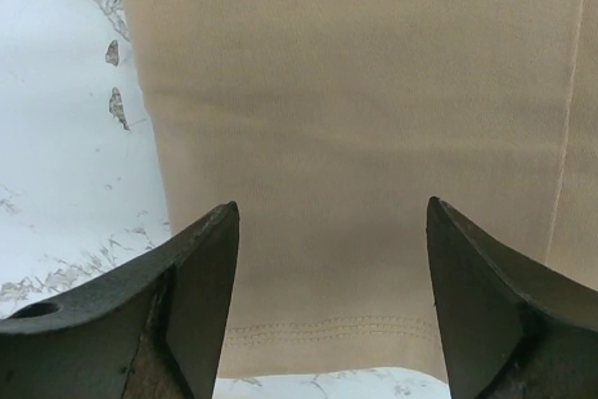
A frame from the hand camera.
the tan cloth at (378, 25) offset left or right of the jaws	1.4 cm to the right
the tan cloth camera distance	15.1 cm
